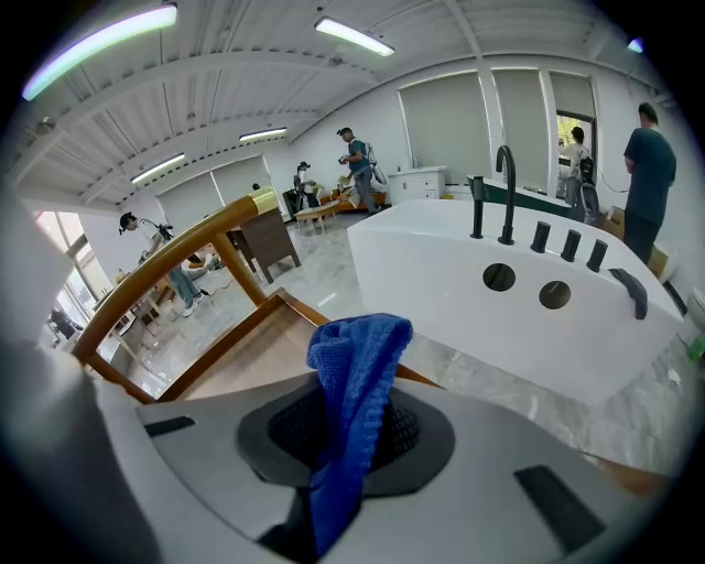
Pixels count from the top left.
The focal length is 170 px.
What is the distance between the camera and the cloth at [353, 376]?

The cloth at [353, 376] sits about 74 millimeters away.

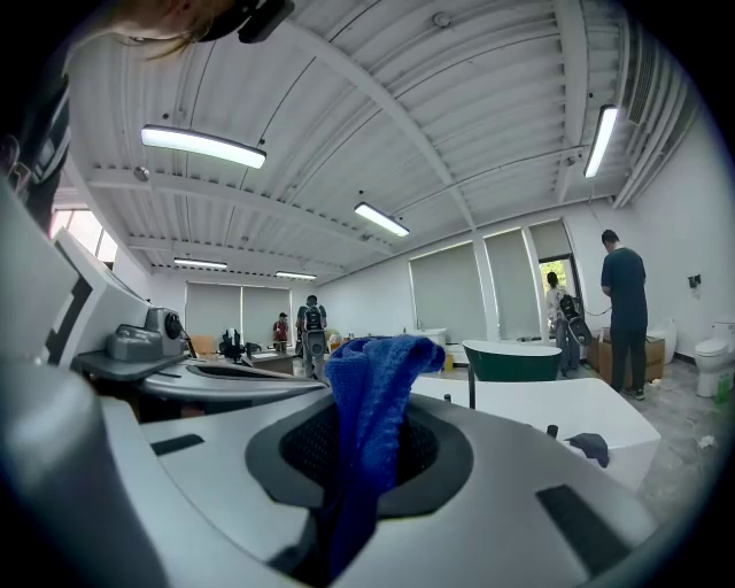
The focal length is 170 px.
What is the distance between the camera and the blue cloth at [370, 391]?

The blue cloth at [370, 391] sits about 73 millimeters away.

